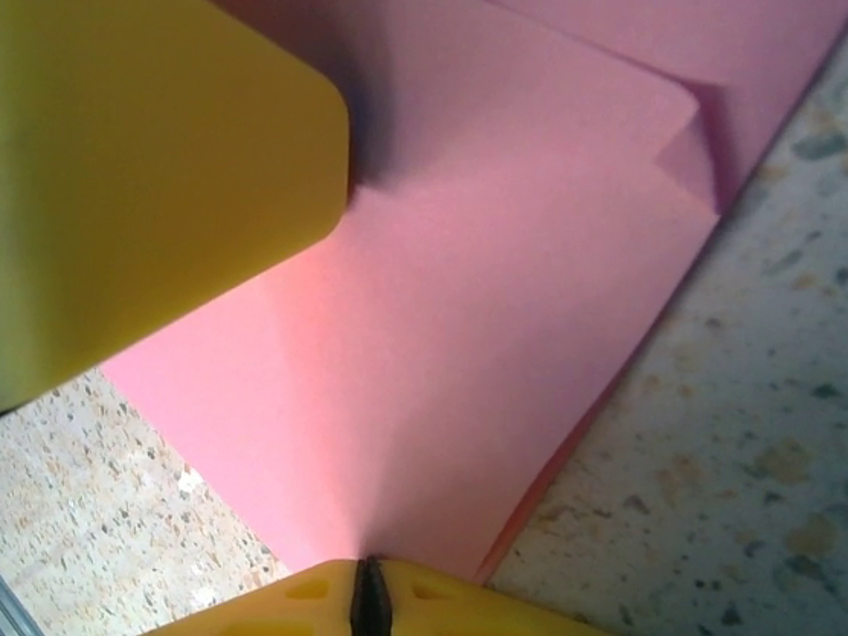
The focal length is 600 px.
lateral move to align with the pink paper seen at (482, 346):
Right 1.2 cm
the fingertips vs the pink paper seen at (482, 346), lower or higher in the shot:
Lower
